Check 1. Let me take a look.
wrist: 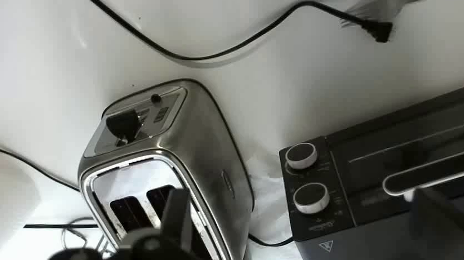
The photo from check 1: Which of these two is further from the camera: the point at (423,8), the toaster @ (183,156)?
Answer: Probably the point at (423,8).
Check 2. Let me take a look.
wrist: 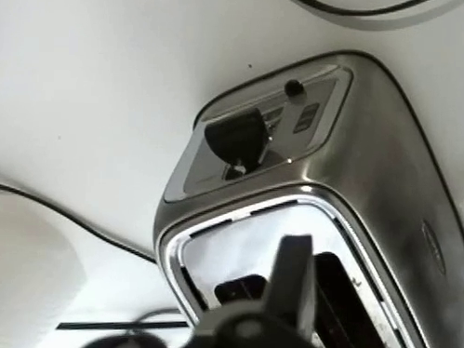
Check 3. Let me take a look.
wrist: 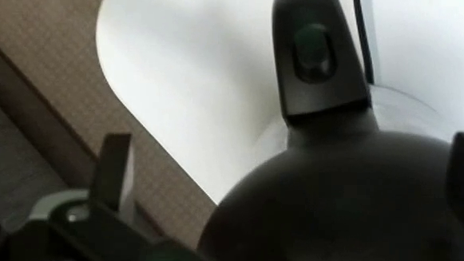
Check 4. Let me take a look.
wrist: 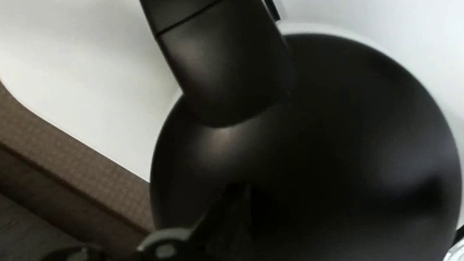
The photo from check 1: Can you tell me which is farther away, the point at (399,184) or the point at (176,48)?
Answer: The point at (176,48) is farther.
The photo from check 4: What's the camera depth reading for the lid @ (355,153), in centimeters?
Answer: I'd say 15.7 centimetres.
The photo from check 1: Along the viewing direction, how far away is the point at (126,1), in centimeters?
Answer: Looks like 55.6 centimetres.
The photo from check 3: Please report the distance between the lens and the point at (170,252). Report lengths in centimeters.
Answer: The depth is 9.7 centimetres.
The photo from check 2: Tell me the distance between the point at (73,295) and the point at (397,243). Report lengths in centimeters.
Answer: roughly 37.6 centimetres
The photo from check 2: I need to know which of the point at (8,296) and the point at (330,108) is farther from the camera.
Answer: I'd go with the point at (8,296).
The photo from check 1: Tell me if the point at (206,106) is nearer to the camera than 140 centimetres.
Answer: Yes
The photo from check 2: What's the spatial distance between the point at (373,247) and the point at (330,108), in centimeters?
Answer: roughly 10.5 centimetres
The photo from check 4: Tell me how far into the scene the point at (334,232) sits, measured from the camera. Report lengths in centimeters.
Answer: It's about 16.1 centimetres away.
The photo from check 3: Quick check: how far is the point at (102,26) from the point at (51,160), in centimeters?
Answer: 67.5 centimetres
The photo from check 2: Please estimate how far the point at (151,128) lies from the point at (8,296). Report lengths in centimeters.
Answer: Roughly 18.4 centimetres in a straight line.
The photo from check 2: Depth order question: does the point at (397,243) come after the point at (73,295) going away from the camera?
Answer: No
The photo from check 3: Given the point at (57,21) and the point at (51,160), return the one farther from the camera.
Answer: The more distant is the point at (57,21).
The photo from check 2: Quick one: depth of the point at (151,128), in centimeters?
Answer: 60.8 centimetres, roughly.
